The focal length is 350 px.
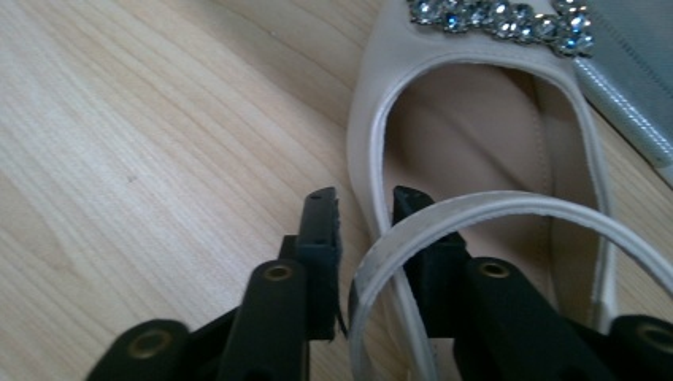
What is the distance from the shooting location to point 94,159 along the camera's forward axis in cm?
12.5

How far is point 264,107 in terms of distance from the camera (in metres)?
0.130

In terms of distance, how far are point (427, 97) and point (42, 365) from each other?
170 mm

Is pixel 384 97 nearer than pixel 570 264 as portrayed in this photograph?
Yes

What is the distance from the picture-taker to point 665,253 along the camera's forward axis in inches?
5.50

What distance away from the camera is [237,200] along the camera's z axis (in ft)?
0.420

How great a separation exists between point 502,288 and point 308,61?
0.345ft

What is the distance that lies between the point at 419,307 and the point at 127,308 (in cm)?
10.6

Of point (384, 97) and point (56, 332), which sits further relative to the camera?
point (56, 332)

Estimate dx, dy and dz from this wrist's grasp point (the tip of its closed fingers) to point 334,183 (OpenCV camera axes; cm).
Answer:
(-1.0, -0.9, 1.9)

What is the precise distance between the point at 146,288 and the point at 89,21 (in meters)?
0.101

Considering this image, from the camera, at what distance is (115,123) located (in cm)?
12.6

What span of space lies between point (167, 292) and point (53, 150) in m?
0.066

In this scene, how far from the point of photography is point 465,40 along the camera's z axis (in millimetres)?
90

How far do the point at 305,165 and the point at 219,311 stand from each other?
0.062 metres

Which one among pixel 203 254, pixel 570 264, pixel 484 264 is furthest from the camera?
pixel 203 254

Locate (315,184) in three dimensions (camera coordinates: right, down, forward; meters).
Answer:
(-0.008, -0.002, 0.131)

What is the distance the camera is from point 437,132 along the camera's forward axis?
135 mm

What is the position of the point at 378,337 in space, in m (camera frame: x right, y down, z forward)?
(0.016, 0.055, 0.129)

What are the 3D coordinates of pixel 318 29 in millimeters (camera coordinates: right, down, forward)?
(-7, -62, 133)

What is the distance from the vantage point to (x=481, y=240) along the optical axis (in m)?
0.120

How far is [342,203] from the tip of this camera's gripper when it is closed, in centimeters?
2.0

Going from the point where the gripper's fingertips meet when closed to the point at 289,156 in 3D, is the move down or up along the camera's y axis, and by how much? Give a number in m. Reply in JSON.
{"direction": "up", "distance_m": 0.019}

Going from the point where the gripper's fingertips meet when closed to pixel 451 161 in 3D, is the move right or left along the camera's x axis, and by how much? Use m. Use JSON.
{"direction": "right", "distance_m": 0.036}

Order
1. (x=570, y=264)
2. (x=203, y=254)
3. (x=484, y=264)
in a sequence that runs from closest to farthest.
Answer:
(x=484, y=264) < (x=570, y=264) < (x=203, y=254)

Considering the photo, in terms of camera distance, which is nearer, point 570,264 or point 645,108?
point 570,264

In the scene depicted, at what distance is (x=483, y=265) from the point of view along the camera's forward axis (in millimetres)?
70
